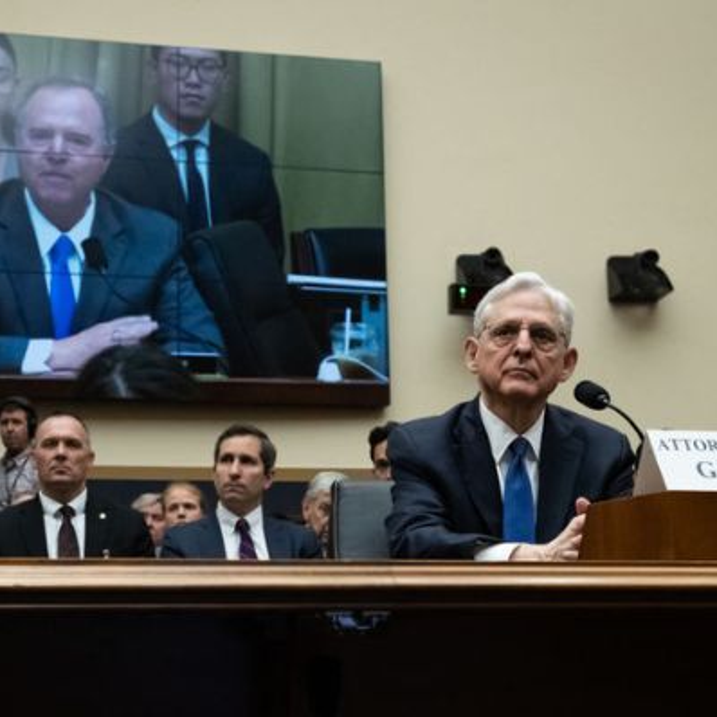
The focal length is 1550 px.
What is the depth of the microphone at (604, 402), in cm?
256.4
